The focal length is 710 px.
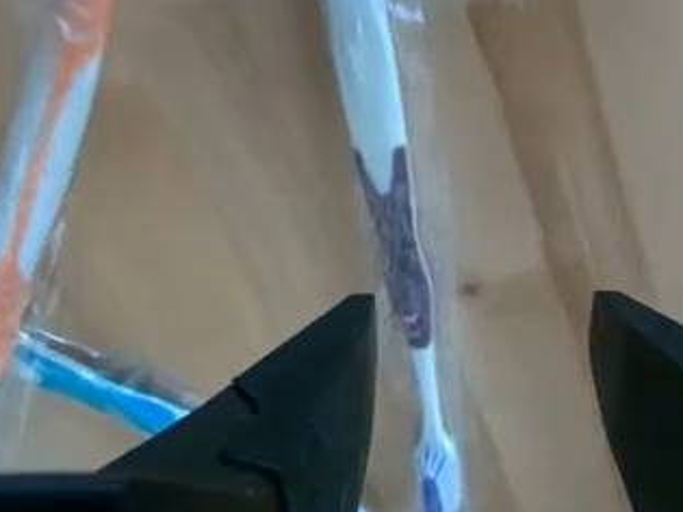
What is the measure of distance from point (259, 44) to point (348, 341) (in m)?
0.093

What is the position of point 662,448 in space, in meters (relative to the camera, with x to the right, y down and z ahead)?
(0.038, 0.023, 0.081)

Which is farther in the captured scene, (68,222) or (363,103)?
(68,222)

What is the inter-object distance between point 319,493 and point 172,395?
0.468 ft

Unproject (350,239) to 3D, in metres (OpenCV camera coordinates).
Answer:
(0.003, -0.004, 0.181)

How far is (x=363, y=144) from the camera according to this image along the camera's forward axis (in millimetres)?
163

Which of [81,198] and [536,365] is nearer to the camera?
[81,198]

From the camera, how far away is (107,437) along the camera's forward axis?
21.3 cm

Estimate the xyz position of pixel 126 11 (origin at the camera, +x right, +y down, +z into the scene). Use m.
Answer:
(-0.045, -0.052, 0.154)

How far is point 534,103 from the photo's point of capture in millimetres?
163

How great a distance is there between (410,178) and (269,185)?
0.034m

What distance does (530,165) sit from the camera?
0.171m

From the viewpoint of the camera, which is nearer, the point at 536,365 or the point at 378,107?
the point at 378,107

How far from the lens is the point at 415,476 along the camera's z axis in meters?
0.224

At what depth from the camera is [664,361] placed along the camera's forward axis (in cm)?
7.9

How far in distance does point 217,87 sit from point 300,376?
0.332ft

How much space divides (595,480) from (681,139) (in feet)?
0.385

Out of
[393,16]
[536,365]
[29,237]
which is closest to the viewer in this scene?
[393,16]

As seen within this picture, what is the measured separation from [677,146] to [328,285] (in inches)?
3.79

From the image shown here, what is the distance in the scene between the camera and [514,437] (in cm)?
21.6

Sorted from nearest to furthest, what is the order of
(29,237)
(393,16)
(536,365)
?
1. (393,16)
2. (29,237)
3. (536,365)

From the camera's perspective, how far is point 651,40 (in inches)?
6.07

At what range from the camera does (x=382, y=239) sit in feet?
0.589
